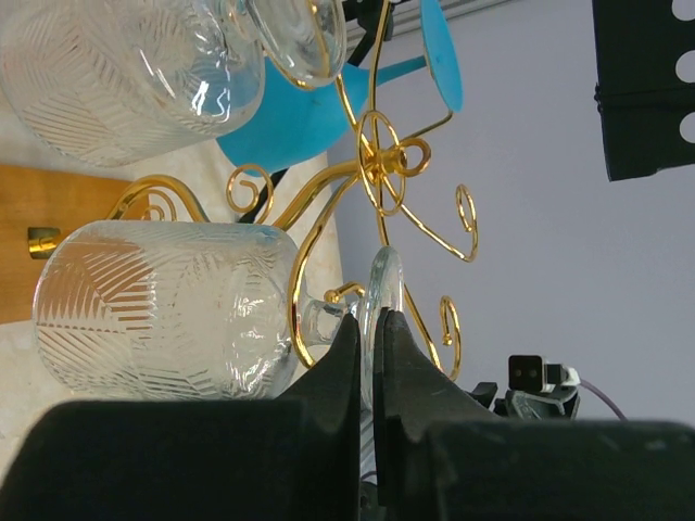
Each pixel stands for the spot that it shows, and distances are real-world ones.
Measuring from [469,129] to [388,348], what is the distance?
2.614 ft

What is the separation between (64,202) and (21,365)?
0.135 m

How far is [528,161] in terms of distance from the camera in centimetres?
79.0

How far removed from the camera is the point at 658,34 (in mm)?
322

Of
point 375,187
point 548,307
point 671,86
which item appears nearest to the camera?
point 375,187

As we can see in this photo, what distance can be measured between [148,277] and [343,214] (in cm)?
79.1

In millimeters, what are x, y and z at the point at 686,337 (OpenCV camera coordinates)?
(533, 120, 698)

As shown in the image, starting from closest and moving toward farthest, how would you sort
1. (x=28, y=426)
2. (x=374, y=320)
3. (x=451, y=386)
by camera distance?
(x=451, y=386)
(x=374, y=320)
(x=28, y=426)

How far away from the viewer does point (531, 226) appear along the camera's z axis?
0.795m

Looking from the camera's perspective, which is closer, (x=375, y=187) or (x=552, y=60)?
(x=375, y=187)

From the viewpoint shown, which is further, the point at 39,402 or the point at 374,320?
the point at 39,402

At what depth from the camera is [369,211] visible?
92.4 cm

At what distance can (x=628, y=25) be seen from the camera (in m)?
0.324

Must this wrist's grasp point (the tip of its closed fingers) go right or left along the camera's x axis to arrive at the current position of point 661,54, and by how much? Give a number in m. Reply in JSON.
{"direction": "right", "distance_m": 0.219}

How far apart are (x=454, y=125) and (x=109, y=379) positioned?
2.607 ft

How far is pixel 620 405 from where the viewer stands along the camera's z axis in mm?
749

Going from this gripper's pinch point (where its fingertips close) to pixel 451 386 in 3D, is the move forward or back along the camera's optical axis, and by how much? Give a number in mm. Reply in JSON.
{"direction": "back", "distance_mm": 62}

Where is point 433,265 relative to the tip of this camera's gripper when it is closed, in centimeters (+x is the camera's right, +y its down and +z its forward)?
(15.5, -1.0, 73.1)

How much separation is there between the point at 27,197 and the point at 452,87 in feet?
1.099

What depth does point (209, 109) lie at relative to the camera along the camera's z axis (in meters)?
0.169

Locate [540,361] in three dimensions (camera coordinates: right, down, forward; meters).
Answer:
(0.218, 0.115, 0.515)

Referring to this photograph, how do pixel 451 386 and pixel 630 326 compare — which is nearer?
pixel 451 386

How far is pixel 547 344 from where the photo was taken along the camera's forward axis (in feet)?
2.611

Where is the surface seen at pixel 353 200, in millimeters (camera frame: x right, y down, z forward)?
(13, -119, 931)

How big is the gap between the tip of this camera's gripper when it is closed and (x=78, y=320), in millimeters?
93

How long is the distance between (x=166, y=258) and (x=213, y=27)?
0.076 meters

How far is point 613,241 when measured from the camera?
73.7 cm
